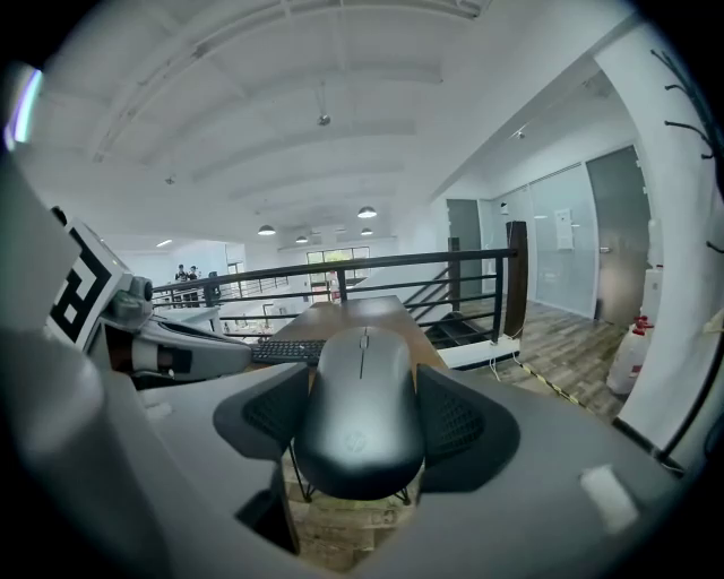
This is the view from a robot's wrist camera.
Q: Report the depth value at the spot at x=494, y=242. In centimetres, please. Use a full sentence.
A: Relative to the camera, the spot at x=494, y=242 sits at a depth of 355.7 cm.
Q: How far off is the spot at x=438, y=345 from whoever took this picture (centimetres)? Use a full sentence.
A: Relative to the camera, the spot at x=438, y=345 sits at a depth of 167.1 cm.
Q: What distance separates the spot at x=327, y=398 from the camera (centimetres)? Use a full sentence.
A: In camera coordinates, the spot at x=327, y=398 has a depth of 7.6 cm.
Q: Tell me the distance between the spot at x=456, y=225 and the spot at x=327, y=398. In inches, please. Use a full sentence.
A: The actual distance between the spot at x=456, y=225 and the spot at x=327, y=398 is close to 176.1 in.
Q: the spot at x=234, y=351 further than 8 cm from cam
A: yep
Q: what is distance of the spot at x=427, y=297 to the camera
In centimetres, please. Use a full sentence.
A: The spot at x=427, y=297 lies at roughly 273.7 cm from the camera.
